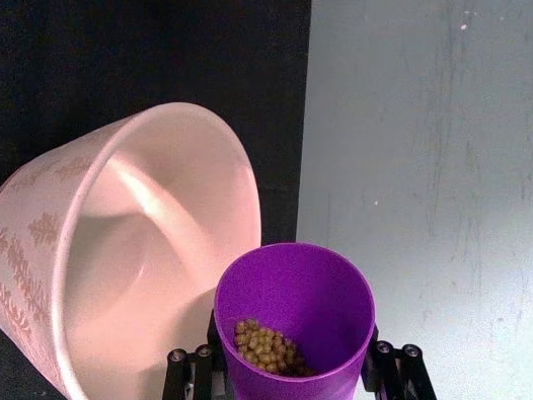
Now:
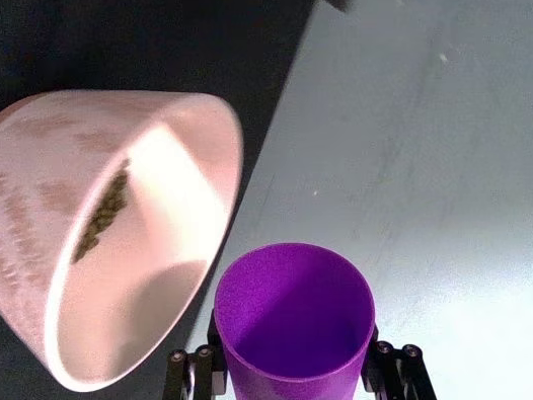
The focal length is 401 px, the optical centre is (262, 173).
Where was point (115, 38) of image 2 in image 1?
[102, 90]
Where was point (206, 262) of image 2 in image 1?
hidden
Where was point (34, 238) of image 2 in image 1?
[31, 276]
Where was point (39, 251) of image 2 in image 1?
[35, 287]
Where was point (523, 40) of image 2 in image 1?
out of view
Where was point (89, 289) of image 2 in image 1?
[136, 336]
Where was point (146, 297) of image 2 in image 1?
[194, 331]
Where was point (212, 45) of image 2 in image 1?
[208, 76]
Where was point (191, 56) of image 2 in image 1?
[189, 91]
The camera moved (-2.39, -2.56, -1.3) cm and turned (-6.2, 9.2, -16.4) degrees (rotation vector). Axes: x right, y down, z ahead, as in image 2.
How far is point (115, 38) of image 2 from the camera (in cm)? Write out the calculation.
Match in image 1: (102, 90)
Lens distortion: small
With the camera's turn undone = (102, 90) rotated by (6.2, -9.2, 16.4) degrees = (56, -22)
Shift in y = -22 - 38 = -60 px
Pixels from centre = -22 - 173 = -195 px
Depth = (focal length · move down - pixels from centre · move ahead) / shift = (401 · (-2.56) - (-195) · (-1.3)) / (-60) = (-1026.56 - 253.5) / (-60) = -1280.06 / (-60) = 21.3 cm
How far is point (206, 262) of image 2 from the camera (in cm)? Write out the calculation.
Match in image 1: hidden, so can't triangulate
Depth by eye ≈ 24.0 cm
